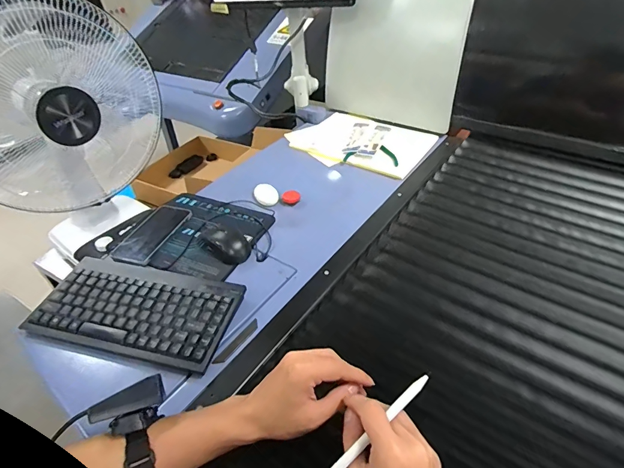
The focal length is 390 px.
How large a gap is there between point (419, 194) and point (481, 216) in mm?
133

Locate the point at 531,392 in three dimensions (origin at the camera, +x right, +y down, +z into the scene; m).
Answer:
(0.280, 0.202, 0.491)

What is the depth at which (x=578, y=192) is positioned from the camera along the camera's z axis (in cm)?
83.1

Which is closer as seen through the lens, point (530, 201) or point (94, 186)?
point (530, 201)

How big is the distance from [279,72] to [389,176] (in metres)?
1.048

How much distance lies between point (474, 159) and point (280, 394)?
784mm

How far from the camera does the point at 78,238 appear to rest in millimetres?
1142

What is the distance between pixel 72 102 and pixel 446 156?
0.871m

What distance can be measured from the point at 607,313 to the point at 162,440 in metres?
0.624

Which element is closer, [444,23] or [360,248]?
[360,248]

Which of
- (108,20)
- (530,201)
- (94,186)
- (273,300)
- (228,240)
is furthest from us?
(94,186)

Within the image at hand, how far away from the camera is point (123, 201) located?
4.193 feet

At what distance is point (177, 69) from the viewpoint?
6.652 feet

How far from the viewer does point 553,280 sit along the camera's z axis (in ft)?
2.075

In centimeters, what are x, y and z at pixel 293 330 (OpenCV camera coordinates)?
(-2.7, 14.0, 56.0)

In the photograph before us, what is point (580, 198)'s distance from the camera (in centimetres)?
82.0

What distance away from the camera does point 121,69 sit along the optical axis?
3.347ft

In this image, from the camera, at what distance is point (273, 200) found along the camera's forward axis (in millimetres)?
857

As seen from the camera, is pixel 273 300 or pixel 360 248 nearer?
pixel 273 300

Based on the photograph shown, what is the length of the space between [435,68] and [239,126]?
3.055ft

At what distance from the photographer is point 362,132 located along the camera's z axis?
103.1cm

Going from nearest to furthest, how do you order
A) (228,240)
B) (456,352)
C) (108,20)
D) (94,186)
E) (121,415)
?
1. (121,415)
2. (456,352)
3. (228,240)
4. (108,20)
5. (94,186)

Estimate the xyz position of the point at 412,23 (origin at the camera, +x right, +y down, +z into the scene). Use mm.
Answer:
(263, -552, 1010)
